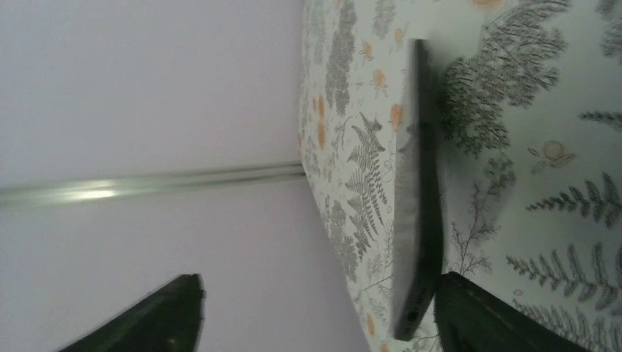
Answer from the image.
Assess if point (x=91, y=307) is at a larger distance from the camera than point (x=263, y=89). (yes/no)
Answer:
no
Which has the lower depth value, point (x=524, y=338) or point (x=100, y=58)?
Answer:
point (x=524, y=338)
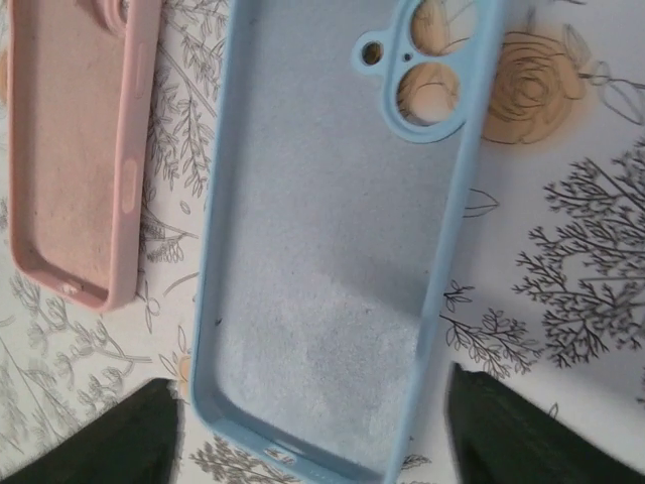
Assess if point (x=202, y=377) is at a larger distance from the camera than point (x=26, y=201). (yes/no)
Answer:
no
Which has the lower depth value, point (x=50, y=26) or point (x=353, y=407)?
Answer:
point (x=353, y=407)
